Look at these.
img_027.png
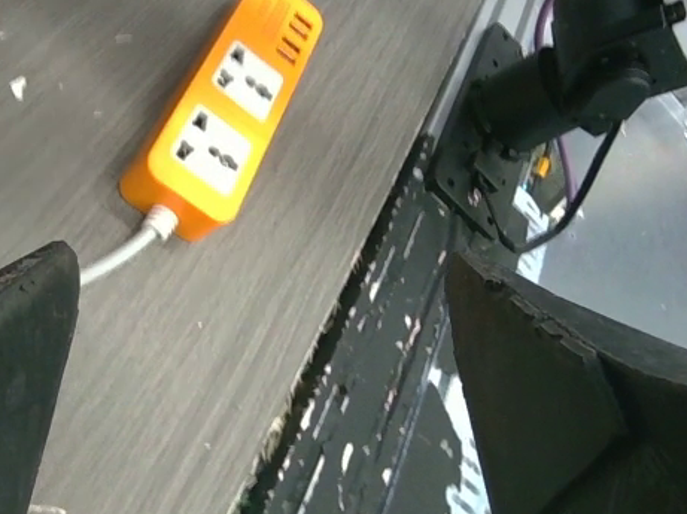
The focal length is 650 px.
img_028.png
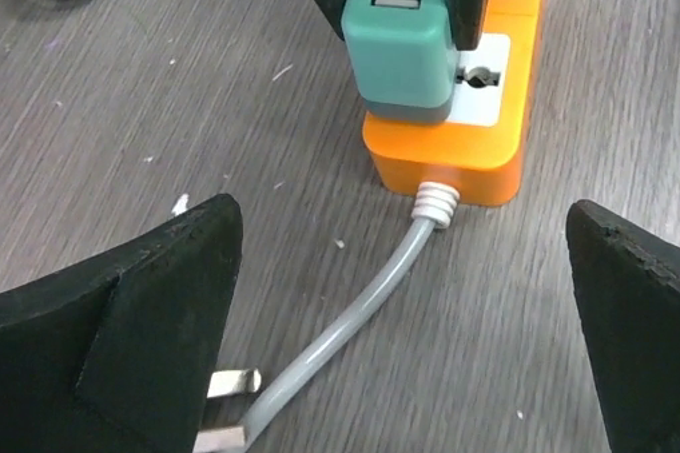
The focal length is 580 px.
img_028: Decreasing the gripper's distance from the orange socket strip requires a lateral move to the right.
